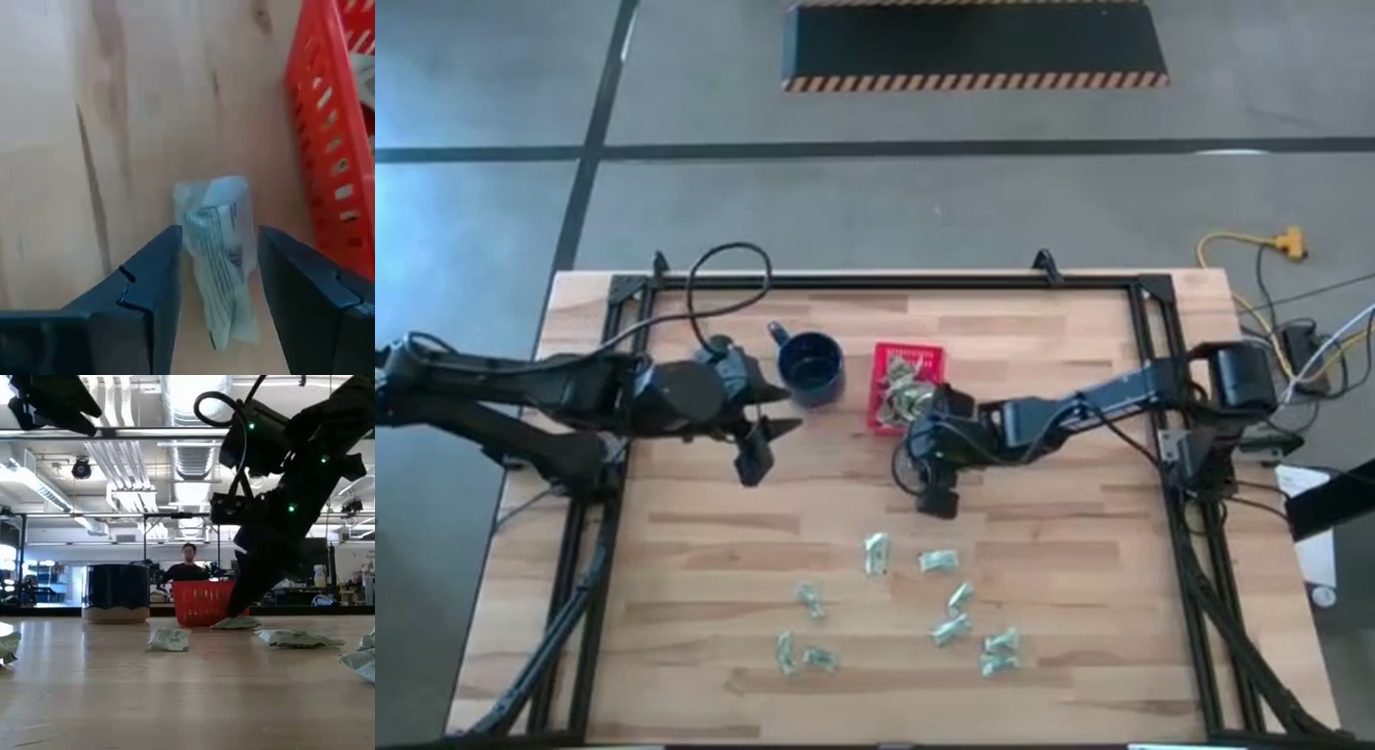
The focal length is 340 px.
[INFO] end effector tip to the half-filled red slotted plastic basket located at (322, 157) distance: 4.0cm
